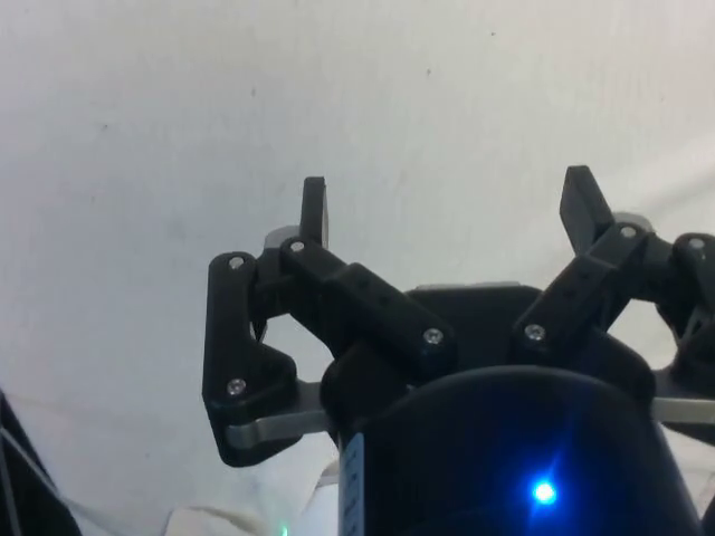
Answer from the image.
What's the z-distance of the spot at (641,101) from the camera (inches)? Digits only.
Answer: 20.0
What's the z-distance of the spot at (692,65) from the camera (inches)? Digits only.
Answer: 19.4
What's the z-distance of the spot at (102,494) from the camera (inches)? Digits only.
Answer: 32.9
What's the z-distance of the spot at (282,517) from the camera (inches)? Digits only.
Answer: 34.6
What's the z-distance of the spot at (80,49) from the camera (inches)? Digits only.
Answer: 18.7
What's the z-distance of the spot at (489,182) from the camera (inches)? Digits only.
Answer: 21.8
